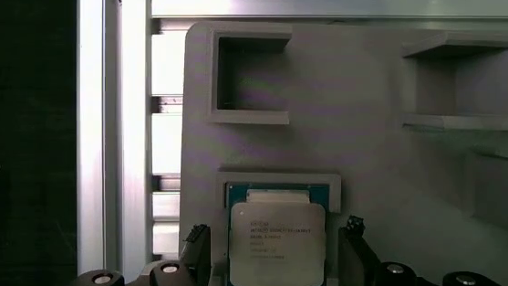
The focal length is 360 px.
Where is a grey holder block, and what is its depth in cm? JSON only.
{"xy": [465, 79], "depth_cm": 17.1}
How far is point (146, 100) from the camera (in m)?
0.184
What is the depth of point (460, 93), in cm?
17.6
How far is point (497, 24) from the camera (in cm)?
18.8
